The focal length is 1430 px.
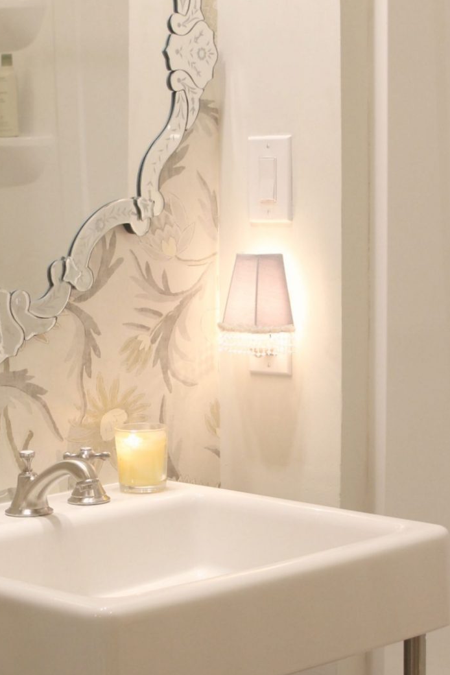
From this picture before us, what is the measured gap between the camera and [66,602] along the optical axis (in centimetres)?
144

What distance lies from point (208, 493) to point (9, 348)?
1.16 feet

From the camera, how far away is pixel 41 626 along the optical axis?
1.45m

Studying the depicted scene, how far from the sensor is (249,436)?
2.23 meters

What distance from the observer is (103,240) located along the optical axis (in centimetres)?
210

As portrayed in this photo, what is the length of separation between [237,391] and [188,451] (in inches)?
4.8

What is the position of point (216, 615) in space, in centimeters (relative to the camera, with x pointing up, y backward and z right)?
(-29, -150, -1)

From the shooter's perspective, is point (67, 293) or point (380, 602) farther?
point (67, 293)

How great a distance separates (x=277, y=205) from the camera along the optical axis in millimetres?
2144

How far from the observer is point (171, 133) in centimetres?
215

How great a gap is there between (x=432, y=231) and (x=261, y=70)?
35cm

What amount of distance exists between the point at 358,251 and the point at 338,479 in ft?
1.09

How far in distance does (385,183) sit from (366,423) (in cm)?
35

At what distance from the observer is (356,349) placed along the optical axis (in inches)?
83.0

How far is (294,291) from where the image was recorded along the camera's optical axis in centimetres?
215

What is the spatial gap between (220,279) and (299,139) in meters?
0.27

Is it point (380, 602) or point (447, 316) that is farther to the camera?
point (447, 316)

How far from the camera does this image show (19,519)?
6.14ft

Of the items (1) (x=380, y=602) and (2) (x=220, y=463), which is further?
(2) (x=220, y=463)

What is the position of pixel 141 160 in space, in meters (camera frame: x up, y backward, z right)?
(0.26, -2.12, -0.12)

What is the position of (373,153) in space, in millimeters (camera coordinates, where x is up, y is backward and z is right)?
(266, -2108, 215)
